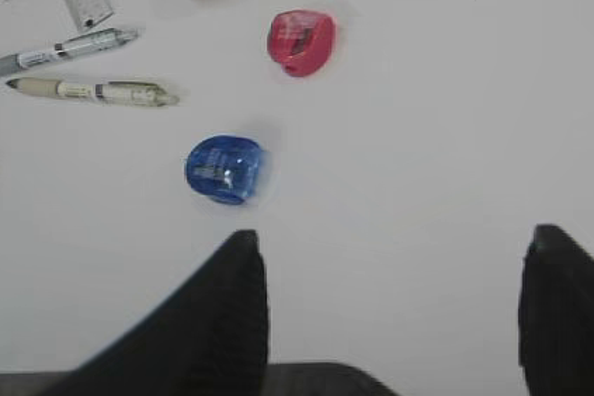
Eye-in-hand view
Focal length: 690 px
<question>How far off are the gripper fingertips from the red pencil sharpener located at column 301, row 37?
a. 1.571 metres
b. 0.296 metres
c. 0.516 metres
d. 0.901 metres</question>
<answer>b. 0.296 metres</answer>
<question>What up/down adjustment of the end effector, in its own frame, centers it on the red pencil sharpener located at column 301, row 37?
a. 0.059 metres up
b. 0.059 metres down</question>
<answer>b. 0.059 metres down</answer>
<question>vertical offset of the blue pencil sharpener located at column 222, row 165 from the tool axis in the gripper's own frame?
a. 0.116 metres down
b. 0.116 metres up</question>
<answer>a. 0.116 metres down</answer>
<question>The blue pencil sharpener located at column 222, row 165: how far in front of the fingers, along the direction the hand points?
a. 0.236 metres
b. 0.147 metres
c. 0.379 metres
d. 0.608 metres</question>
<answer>a. 0.236 metres</answer>
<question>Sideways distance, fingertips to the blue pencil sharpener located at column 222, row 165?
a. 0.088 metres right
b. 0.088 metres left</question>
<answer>b. 0.088 metres left</answer>
